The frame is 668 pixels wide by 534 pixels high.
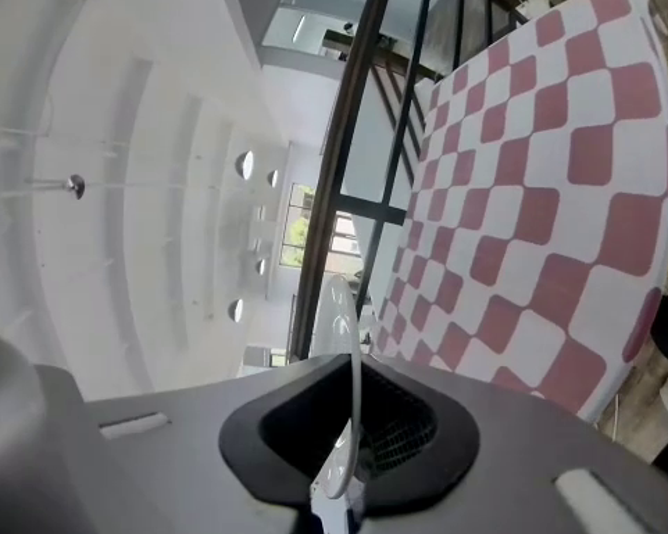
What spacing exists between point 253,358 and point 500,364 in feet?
21.202

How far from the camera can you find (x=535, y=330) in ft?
0.668

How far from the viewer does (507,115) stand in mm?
245

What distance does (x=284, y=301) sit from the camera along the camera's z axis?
6577 millimetres

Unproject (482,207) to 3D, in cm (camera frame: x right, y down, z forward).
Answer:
(27.4, -10.7, 32.1)

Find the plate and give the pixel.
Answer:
[350,346]

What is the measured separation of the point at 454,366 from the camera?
13.58 inches

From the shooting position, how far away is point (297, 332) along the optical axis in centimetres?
77.5

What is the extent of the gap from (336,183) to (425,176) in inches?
10.77

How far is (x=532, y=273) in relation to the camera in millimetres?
218

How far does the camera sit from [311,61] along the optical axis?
2.300 metres

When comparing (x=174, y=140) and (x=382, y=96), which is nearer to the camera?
(x=382, y=96)

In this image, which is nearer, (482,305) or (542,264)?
(542,264)

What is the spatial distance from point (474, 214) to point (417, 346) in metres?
0.333

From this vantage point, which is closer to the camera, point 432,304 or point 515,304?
point 515,304

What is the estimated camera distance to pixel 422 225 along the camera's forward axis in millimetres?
519

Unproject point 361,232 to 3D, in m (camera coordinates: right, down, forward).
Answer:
(0.272, -0.341, 2.028)

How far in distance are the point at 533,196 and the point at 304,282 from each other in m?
0.654
